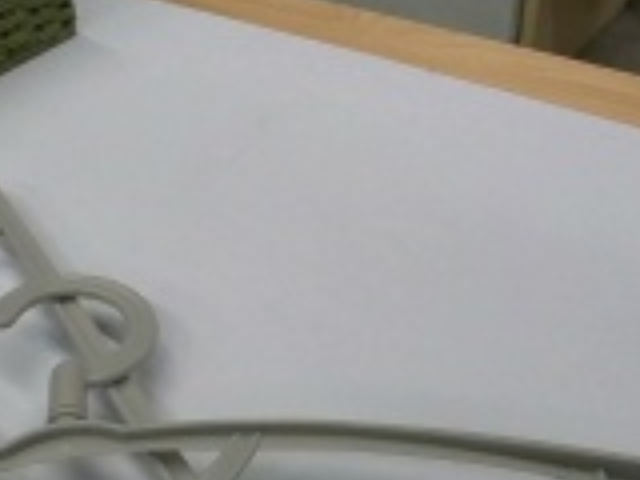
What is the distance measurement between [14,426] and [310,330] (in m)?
0.115

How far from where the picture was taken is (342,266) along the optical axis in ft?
1.204

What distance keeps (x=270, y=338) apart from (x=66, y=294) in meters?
0.085

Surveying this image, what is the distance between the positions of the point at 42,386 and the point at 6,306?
0.046m

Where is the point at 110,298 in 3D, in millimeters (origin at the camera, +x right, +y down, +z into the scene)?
(-83, 23, 336)

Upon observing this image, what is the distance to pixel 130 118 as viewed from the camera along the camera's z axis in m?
0.473

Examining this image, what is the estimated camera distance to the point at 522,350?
0.327 meters

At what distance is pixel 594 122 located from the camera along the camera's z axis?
45.5 centimetres

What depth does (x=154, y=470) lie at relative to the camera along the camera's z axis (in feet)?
0.928

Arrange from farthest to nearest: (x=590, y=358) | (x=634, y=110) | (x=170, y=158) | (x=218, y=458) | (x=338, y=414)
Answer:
(x=634, y=110) → (x=170, y=158) → (x=590, y=358) → (x=338, y=414) → (x=218, y=458)

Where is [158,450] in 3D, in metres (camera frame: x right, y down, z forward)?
(-0.054, 0.070, 0.283)

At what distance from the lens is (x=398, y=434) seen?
11.02 inches

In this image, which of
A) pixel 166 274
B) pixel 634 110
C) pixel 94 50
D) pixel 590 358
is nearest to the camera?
pixel 590 358

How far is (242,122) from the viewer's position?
0.464 meters

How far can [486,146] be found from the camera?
1.444 feet

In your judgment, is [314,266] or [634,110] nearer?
[314,266]

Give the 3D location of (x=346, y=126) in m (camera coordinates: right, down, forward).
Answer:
(0.012, -0.059, 0.458)

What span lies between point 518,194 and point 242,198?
0.415 ft

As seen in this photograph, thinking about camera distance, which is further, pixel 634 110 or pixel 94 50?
pixel 94 50

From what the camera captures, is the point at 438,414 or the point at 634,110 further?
the point at 634,110

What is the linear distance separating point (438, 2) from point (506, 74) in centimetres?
111.7

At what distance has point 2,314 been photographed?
1.116ft

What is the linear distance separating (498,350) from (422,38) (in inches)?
11.71
